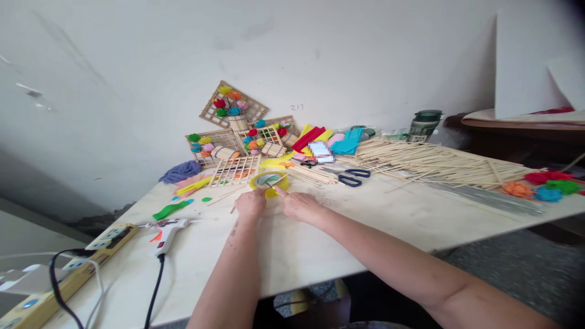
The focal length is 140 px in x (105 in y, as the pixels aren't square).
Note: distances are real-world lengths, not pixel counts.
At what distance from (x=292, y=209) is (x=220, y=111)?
0.608m

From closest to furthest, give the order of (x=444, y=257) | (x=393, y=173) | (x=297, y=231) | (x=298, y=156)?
1. (x=297, y=231)
2. (x=393, y=173)
3. (x=298, y=156)
4. (x=444, y=257)

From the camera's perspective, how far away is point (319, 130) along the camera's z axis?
0.738 meters

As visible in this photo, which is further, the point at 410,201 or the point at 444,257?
the point at 444,257

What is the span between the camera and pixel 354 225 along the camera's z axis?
9.22 inches

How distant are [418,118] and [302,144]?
47.6cm

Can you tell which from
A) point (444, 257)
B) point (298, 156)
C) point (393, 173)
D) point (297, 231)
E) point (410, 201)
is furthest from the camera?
point (444, 257)

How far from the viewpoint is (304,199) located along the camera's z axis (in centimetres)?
30.4

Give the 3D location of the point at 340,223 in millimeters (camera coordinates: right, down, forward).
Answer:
(88, 136, 241)

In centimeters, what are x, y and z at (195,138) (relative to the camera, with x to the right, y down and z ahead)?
(-42.4, -15.2, 65.8)

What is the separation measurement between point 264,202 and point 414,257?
28.6 cm

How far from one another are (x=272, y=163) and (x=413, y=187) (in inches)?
19.14

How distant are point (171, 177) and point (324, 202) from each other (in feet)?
2.188

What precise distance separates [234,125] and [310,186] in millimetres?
506

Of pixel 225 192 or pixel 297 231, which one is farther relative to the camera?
pixel 225 192

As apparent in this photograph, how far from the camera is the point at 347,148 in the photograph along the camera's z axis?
62.6cm

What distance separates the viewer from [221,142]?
2.330 ft

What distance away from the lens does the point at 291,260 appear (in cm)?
26.7

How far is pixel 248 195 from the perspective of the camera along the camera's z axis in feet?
1.185

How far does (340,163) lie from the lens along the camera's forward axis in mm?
564

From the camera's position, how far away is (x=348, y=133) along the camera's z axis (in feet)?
2.423

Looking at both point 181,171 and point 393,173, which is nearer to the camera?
point 393,173

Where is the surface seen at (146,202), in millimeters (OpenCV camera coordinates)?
(-535, 198, 543)
